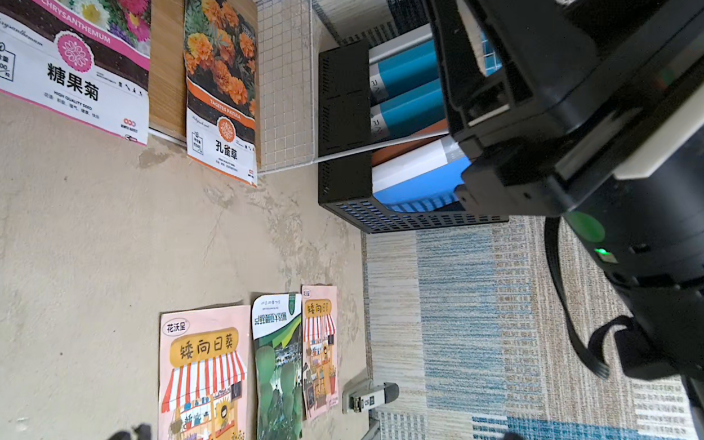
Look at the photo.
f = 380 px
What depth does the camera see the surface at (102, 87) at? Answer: Measured from the camera, the surface at (102, 87) is 252 mm away.
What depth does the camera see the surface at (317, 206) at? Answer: Measured from the camera, the surface at (317, 206) is 602 mm away.
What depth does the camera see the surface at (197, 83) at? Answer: Measured from the camera, the surface at (197, 83) is 346 mm away.
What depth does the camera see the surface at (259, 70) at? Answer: Measured from the camera, the surface at (259, 70) is 459 mm away.
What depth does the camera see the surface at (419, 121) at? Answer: Measured from the camera, the surface at (419, 121) is 634 mm away.
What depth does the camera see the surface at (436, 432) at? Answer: Measured from the camera, the surface at (436, 432) is 748 mm away.
